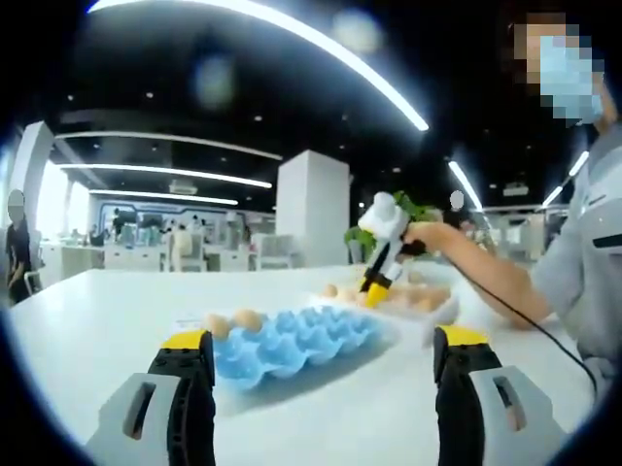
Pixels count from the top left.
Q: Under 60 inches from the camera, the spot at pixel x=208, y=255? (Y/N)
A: N.
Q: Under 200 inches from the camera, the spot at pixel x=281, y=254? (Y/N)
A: Y.
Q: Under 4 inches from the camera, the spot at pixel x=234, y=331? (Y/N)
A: N.
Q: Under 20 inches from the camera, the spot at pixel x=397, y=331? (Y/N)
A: Y.
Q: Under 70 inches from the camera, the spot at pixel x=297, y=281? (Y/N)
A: Y.
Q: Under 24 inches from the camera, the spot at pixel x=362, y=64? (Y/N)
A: N.
